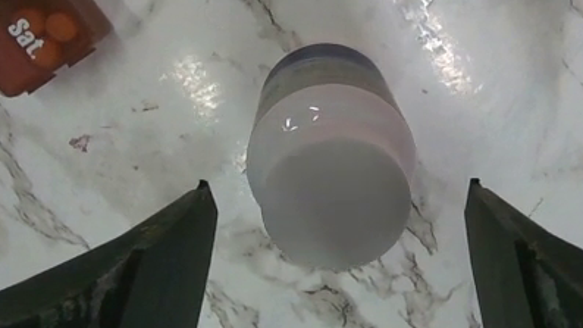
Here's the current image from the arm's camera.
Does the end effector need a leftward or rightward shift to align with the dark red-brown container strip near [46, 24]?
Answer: Left
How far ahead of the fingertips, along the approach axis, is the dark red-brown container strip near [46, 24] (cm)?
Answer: 6.5 centimeters
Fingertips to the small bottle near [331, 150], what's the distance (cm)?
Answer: 1.5 centimeters
